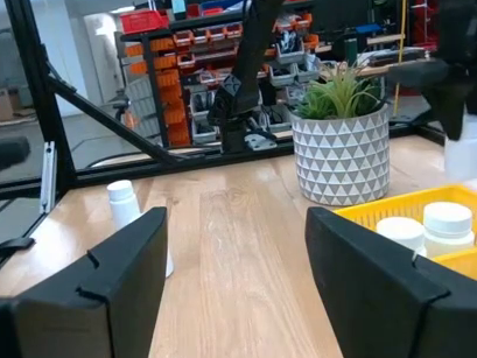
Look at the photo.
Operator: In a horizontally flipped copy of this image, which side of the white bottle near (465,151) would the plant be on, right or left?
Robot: Right.
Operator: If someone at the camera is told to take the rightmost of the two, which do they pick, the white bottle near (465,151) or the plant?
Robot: The white bottle.
